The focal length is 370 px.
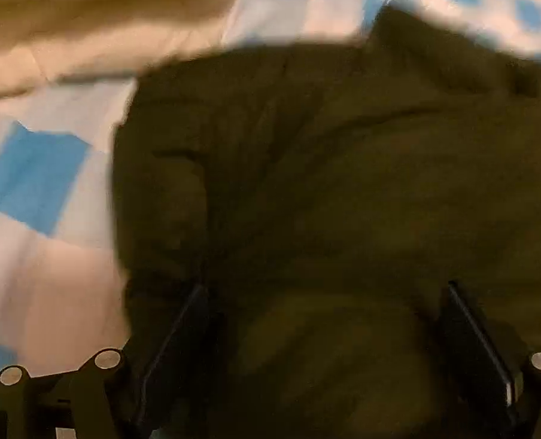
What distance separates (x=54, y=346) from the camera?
14.0 centimetres

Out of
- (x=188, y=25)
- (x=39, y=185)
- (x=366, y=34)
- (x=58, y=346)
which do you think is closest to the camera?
(x=58, y=346)

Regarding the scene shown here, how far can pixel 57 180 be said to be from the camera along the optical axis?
0.176 m

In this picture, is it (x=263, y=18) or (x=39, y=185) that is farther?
(x=263, y=18)

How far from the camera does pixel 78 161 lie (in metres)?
0.186

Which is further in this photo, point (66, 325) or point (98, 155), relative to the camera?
point (98, 155)

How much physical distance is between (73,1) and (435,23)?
9.70 inches

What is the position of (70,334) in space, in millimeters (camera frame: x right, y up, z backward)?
(-91, -52, -145)

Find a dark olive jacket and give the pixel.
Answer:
[383, 171]

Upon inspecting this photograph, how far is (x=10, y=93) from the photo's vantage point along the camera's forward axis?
0.592ft

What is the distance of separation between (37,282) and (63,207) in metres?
0.043

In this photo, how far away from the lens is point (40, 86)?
7.46 inches

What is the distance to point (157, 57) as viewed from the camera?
0.212 metres

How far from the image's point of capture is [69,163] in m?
0.183

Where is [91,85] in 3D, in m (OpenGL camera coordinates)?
(-0.117, 0.082, -0.208)

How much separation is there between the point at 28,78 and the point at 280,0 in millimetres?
197

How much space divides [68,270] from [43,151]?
70 mm

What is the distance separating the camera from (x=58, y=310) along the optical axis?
14.8cm
